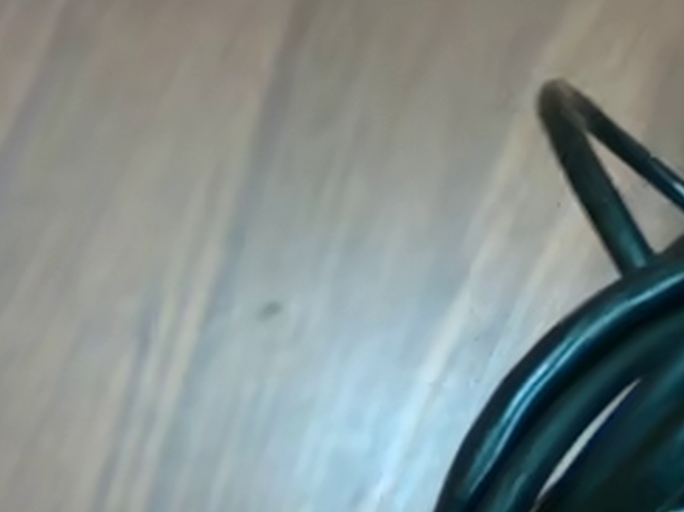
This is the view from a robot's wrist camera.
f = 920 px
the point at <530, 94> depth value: 42 centimetres
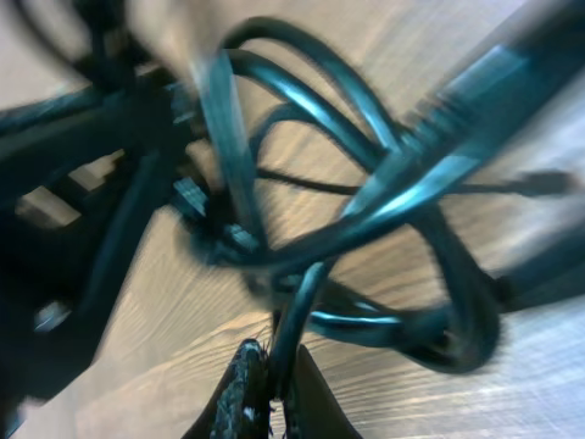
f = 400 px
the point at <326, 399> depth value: 7 centimetres
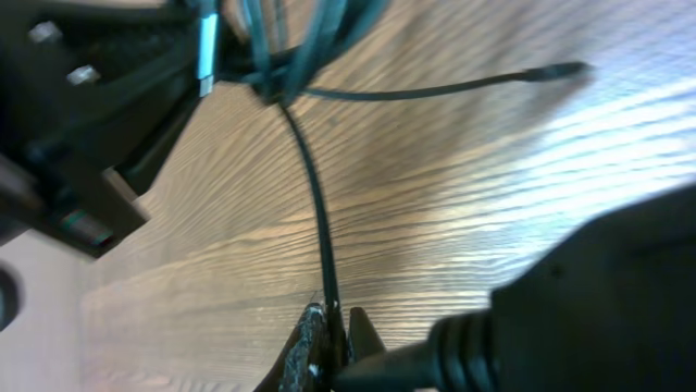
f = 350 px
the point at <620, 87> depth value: 19 centimetres
